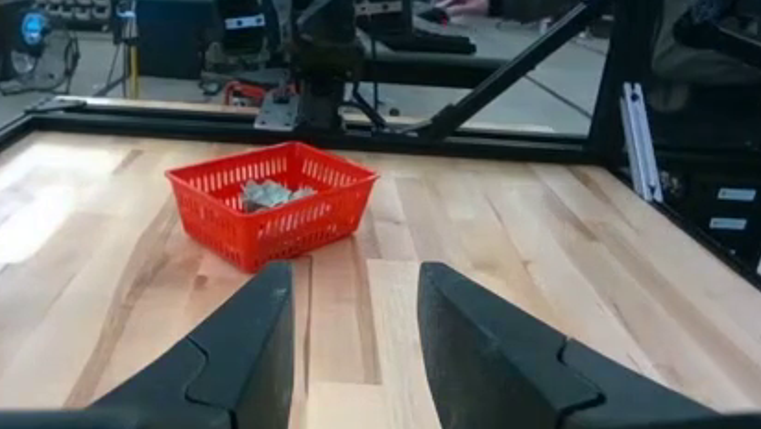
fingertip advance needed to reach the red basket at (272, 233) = 30.0 centimeters
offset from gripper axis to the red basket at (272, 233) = Left 3.4 centimeters, then down 12.8 centimeters
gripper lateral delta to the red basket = Left 3.4 centimeters
